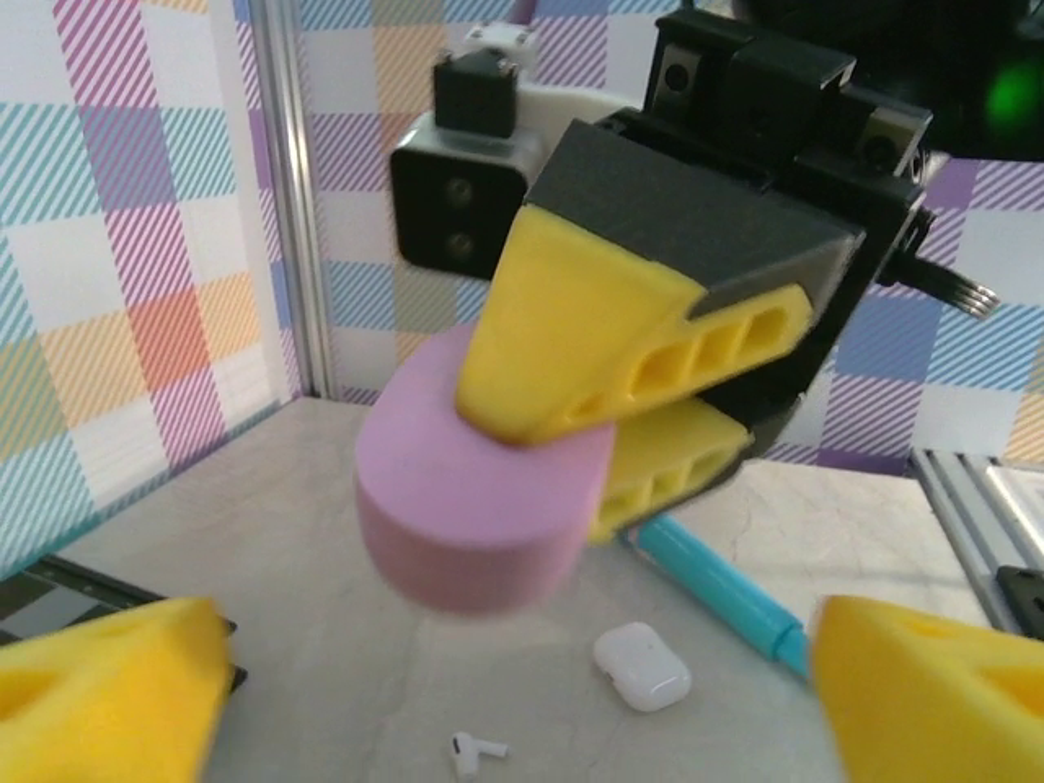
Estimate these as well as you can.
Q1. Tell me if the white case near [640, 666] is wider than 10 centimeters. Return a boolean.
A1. false

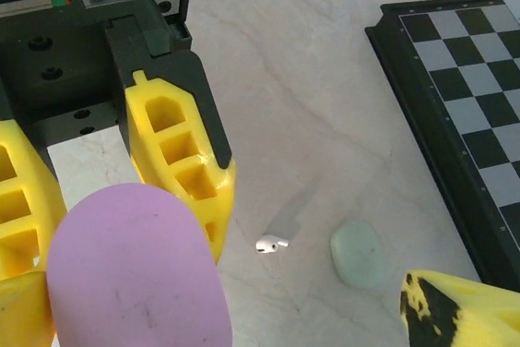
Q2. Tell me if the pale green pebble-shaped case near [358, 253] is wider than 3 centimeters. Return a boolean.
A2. true

